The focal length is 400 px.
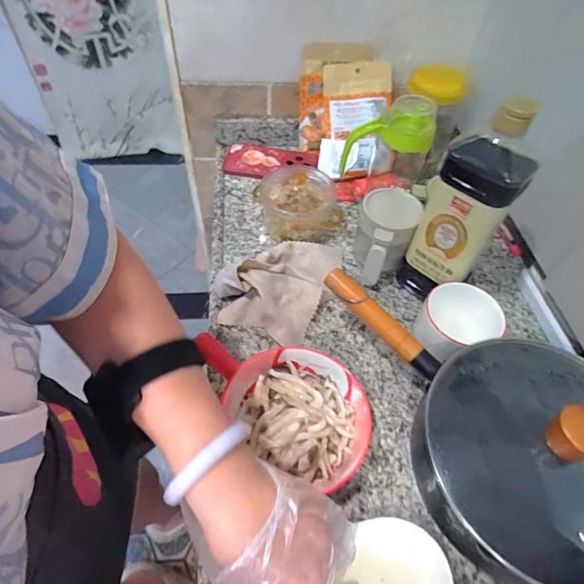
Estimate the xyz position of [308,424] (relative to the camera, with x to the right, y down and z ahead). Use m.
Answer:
(0.017, 0.134, 0.409)

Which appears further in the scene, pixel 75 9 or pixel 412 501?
pixel 75 9

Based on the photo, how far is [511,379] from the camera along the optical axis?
1.247ft

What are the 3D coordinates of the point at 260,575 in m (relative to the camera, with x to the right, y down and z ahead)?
(-0.020, 0.177, 0.252)

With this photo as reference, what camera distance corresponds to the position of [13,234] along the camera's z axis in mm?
198

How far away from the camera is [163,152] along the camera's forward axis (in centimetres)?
186.4

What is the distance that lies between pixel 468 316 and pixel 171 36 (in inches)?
23.16

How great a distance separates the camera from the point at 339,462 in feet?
1.328

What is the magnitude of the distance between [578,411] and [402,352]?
0.510ft

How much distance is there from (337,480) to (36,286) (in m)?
0.303

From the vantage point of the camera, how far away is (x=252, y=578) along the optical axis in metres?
0.253

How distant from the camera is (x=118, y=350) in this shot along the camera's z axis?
263mm

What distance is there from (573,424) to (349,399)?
0.650 ft

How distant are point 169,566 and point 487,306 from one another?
3.243 feet

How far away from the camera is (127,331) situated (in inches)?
10.30

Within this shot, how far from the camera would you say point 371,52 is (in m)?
0.602

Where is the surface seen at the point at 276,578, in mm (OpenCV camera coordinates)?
(-9, 180, 254)

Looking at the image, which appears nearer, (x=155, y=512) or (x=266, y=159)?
(x=266, y=159)

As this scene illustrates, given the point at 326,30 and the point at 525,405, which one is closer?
the point at 525,405

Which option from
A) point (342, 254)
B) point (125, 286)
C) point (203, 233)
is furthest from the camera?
point (203, 233)

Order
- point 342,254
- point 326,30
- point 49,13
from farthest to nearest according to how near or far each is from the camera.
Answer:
1. point 49,13
2. point 326,30
3. point 342,254

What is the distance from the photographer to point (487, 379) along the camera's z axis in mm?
385

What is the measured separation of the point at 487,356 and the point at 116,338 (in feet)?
1.136
